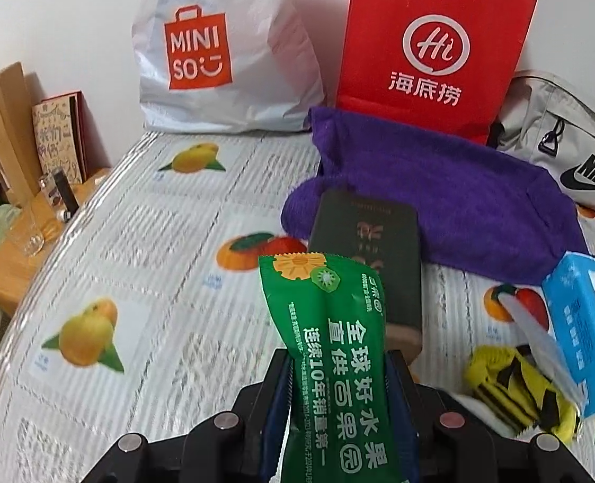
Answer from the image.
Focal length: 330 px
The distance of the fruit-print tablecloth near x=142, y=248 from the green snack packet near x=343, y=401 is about 9.9 inches.
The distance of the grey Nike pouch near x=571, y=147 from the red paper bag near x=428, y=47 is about 10.5 inches.
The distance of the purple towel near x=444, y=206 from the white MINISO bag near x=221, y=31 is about 12.4 inches.
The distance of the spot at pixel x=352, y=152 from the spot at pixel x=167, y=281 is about 10.4 inches.
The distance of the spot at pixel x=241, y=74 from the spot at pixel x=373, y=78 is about 6.8 inches.
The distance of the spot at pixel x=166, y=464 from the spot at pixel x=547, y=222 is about 18.2 inches.
